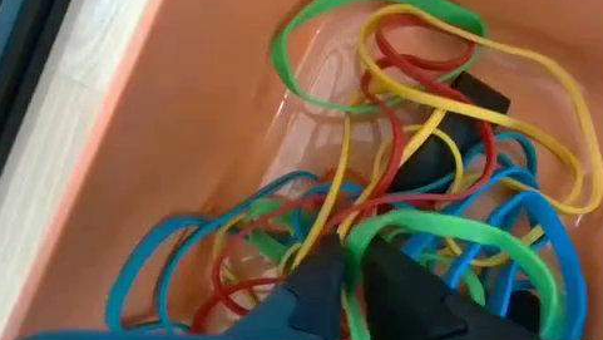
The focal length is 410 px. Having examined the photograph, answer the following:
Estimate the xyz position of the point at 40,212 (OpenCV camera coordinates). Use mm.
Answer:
(-101, 17, 156)

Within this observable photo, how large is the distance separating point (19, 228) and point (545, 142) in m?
0.20

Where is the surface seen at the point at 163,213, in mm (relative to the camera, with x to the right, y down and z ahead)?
(-37, 12, 110)

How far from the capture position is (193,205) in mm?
124

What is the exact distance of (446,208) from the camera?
0.12m

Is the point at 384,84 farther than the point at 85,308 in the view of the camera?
Yes

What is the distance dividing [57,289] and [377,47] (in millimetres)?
115

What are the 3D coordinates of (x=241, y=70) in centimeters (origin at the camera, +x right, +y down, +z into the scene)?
(-1.7, -2.8, 11.6)

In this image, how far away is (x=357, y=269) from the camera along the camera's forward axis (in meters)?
0.10

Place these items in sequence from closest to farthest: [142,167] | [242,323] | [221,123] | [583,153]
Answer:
1. [242,323]
2. [142,167]
3. [221,123]
4. [583,153]

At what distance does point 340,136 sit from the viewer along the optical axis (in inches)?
5.58

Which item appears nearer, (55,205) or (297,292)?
(297,292)

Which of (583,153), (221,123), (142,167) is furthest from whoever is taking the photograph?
(583,153)

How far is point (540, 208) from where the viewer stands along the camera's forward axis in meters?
0.13

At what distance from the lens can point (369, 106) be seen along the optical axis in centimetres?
13.7

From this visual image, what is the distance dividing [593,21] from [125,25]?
15.5 cm

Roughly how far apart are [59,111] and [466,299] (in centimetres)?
15.5

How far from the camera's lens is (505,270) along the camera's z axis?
0.399ft

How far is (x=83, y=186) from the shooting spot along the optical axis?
0.08 meters

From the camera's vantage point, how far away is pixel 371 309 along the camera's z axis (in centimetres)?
9.1

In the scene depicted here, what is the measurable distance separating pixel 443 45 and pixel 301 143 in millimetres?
59

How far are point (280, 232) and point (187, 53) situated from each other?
70mm

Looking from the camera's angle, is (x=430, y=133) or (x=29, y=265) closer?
(x=430, y=133)
